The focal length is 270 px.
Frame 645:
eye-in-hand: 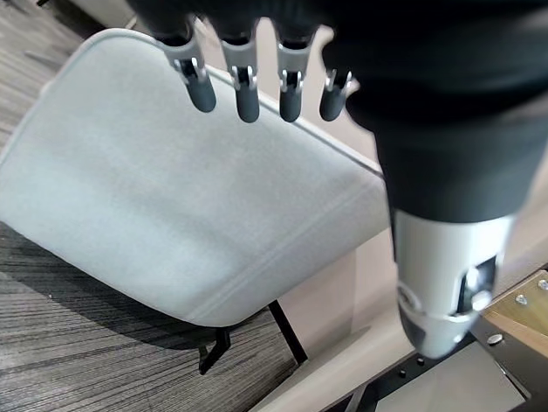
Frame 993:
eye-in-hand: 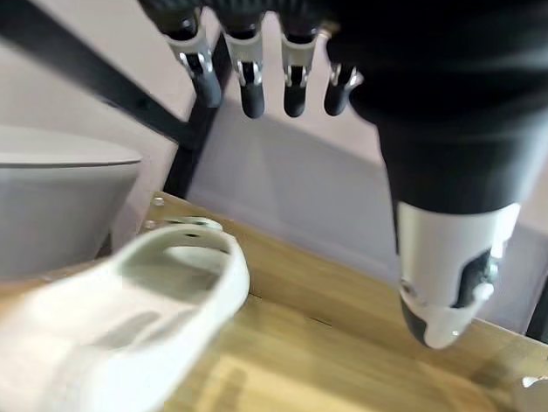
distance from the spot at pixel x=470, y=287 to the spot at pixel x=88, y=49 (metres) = 0.274
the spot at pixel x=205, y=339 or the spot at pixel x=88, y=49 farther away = spot at pixel x=88, y=49
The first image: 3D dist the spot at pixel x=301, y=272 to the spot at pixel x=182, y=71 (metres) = 0.492
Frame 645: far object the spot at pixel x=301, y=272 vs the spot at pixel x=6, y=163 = spot at pixel x=301, y=272
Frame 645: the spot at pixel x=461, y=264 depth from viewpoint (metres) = 0.068
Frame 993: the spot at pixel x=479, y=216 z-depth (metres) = 0.064
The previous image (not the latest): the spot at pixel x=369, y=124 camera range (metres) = 0.064
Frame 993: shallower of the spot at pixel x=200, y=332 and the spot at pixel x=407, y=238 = spot at pixel x=407, y=238
